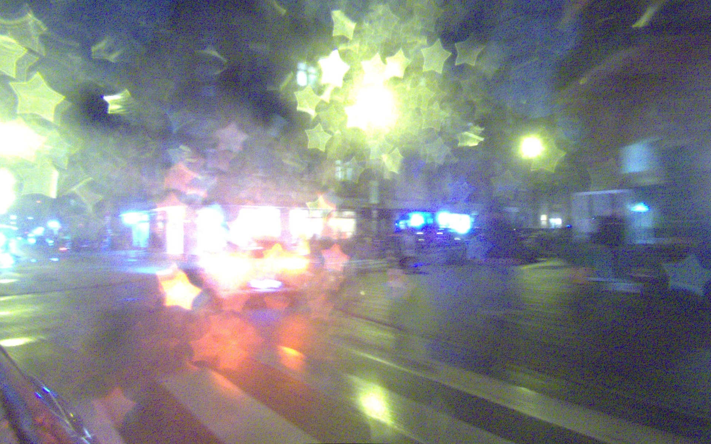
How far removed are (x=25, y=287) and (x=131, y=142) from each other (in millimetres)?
28533

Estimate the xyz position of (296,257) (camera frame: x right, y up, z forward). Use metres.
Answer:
(-1.06, -0.71, 7.36)

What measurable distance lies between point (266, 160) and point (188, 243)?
7411 millimetres

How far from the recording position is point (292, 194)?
26641mm

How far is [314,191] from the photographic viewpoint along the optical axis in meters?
28.3

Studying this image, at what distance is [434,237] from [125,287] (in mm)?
23161

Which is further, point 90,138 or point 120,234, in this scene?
point 90,138

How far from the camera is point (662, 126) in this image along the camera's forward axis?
7335 mm

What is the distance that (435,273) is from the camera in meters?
13.7

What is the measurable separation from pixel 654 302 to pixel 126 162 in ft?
134

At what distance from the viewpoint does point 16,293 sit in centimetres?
916

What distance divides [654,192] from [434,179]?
3120 centimetres

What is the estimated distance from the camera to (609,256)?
25.2 ft

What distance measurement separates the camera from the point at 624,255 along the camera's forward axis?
7.23 meters

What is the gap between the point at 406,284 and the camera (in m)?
10.4

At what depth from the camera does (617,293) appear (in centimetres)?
809

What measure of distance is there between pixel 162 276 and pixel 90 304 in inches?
211

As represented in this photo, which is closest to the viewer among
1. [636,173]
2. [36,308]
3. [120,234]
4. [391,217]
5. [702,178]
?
[702,178]

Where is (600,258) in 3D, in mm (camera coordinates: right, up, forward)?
(5619, -835, 8301)

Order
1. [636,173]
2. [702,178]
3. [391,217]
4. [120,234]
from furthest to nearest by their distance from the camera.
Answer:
1. [120,234]
2. [391,217]
3. [636,173]
4. [702,178]

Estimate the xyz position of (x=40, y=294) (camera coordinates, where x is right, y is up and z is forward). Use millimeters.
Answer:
(-7490, -1741, 8934)

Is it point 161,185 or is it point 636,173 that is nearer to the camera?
point 636,173

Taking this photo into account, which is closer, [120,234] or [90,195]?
[120,234]
